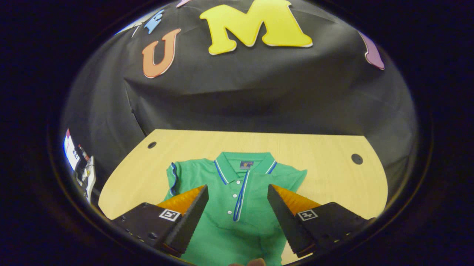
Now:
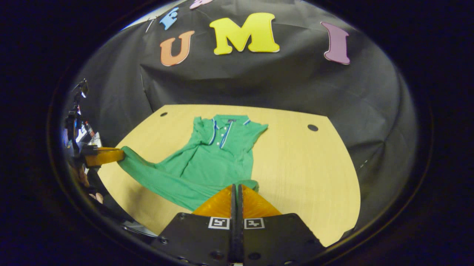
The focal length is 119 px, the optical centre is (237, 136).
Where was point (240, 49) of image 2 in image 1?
[249, 43]
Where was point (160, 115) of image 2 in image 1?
[149, 146]
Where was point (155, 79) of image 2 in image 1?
[142, 96]
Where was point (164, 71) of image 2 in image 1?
[149, 86]
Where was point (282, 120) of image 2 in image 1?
[320, 154]
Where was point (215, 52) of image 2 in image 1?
[211, 51]
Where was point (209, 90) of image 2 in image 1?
[209, 109]
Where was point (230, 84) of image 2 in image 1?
[238, 100]
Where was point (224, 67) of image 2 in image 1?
[227, 73]
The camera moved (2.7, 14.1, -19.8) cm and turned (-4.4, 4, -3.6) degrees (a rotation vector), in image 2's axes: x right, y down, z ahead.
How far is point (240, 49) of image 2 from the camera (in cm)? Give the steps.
In image 1: (249, 43)
Lens distortion: too large to triangulate
Depth by eye ≈ 43.2 cm
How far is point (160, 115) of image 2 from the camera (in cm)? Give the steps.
In image 1: (149, 146)
Lens distortion: too large to triangulate
Depth by eye ≈ 63.2 cm
